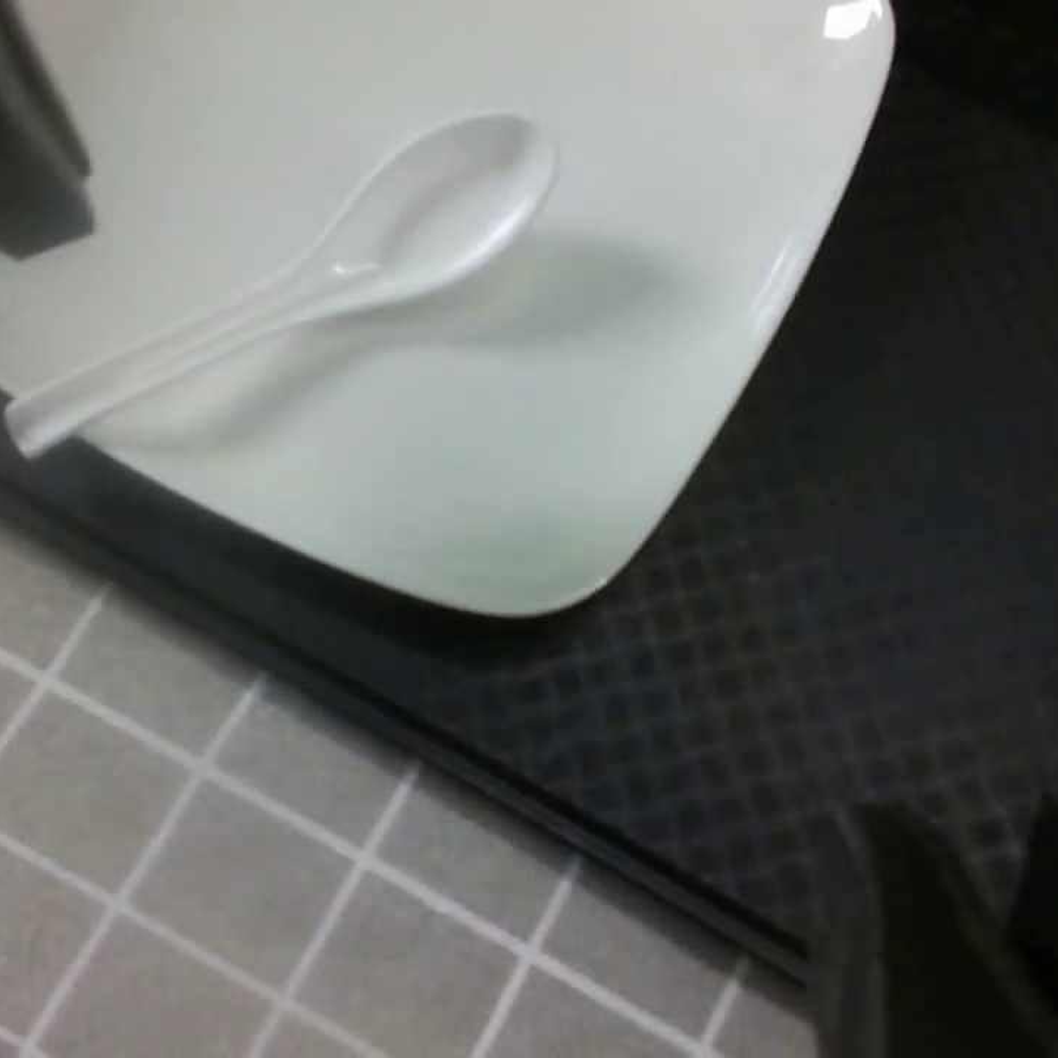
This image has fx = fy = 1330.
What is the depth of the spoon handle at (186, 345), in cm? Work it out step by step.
Actual span ≈ 9.5 cm
Endpoints: (12, 434), (325, 276)
Apparent span = sqrt((325 - 12)^2 + (434 - 276)^2) = 351 px
Distance from the camera = focal length * actual span / apparent span = 1330 * 9.5 / 351 = 36.0 cm
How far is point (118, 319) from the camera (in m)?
0.37
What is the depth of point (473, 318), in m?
0.38
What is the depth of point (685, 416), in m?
0.36
